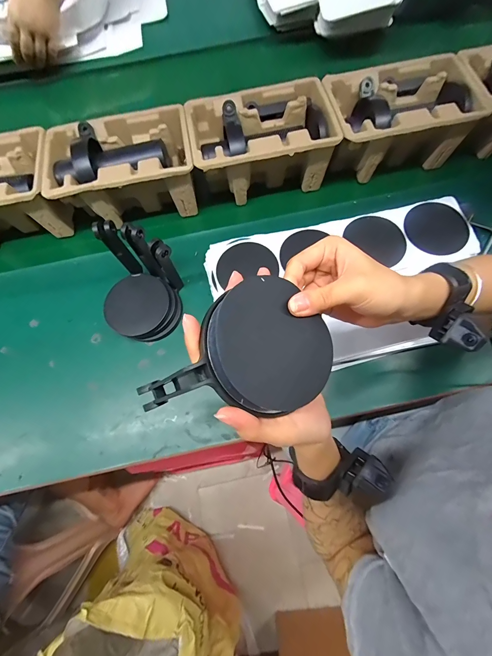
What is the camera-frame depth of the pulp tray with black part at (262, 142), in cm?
48.6
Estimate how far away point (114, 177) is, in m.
0.43
